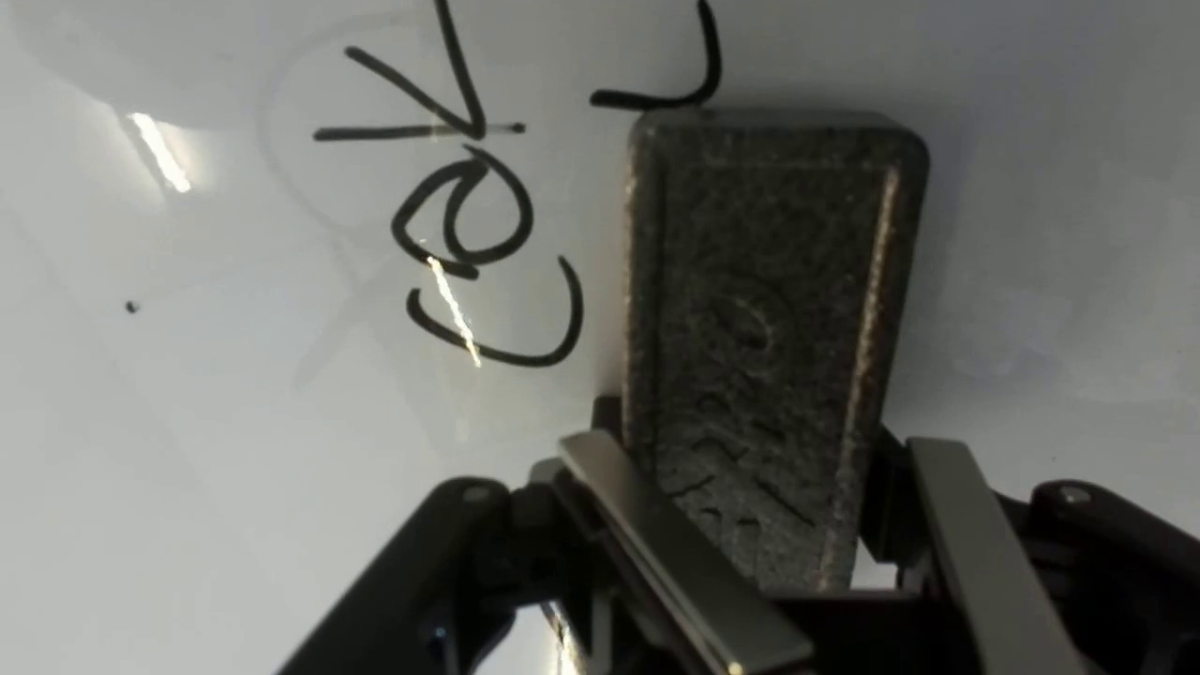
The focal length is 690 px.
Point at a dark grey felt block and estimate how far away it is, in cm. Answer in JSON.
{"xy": [776, 193], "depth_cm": 11.5}
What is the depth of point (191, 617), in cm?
19.8
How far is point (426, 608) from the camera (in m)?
0.09
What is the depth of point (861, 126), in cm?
11.2
